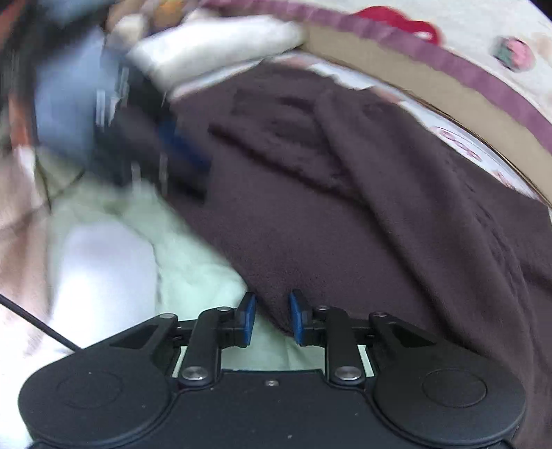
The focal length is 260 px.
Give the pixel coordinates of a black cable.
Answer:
(36, 322)

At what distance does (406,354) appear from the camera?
0.186 ft

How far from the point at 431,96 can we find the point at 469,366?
1.653 feet

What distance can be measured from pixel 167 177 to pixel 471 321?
206 mm

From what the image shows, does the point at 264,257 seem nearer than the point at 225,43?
Yes

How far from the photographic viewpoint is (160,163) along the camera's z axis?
134 millimetres

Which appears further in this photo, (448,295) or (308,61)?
(308,61)

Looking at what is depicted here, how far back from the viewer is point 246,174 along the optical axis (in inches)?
7.91

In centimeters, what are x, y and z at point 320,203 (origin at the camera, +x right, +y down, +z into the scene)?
(3.2, -1.5, 18.4)

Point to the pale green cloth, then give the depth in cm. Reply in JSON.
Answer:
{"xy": [192, 263], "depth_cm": 17.4}

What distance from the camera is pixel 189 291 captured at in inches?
6.40

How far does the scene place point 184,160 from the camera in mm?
157

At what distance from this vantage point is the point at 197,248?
17.9cm

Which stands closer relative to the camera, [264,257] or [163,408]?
[163,408]

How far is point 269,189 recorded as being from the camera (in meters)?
0.192

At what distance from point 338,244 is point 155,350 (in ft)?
0.414

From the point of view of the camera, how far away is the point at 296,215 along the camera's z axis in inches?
6.93

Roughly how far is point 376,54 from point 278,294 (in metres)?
0.508

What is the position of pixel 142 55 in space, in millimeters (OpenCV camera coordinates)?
(-249, -325, 369)
